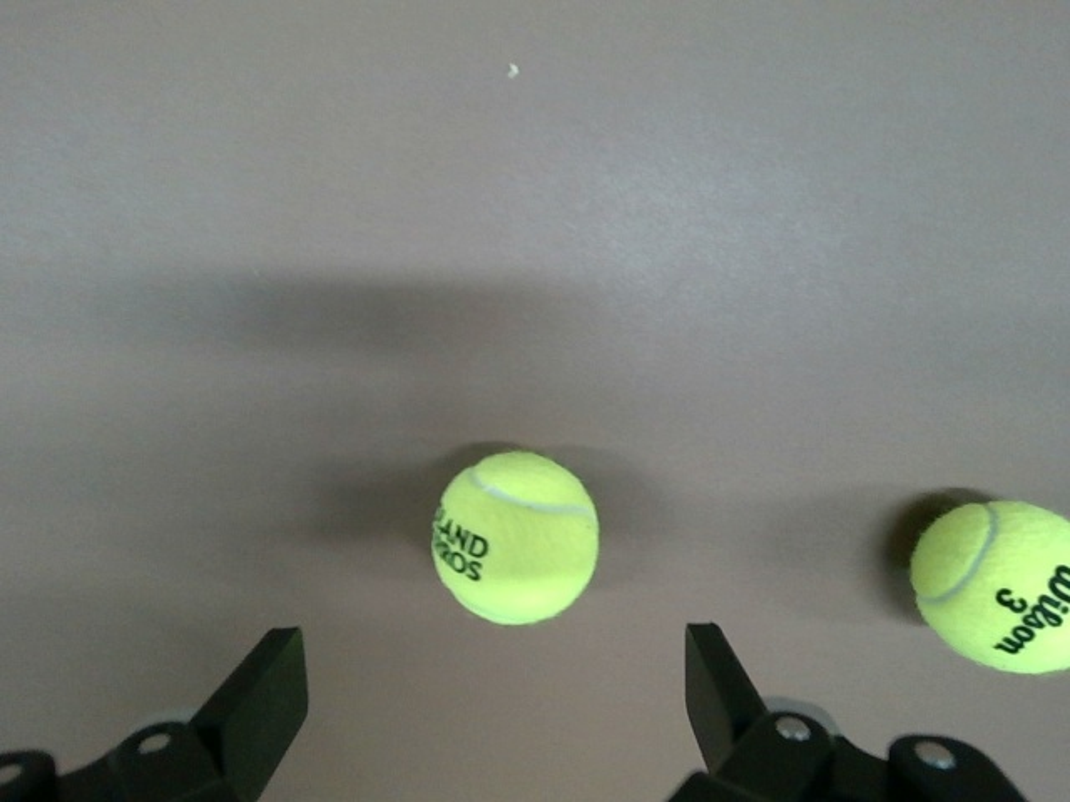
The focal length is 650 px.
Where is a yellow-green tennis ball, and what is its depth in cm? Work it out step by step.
Position in the image: (515, 537)
Opposite edges: (515, 451), (515, 625)
Apparent size = 625 − 451 = 174 px
Real size ≈ 6.6 cm
Depth = focal length × real size / apparent size = 650 × 6.6 / 174 = 24.7 cm
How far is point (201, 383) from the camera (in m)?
0.282
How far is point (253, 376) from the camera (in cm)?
28.2
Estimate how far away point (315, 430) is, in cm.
28.6
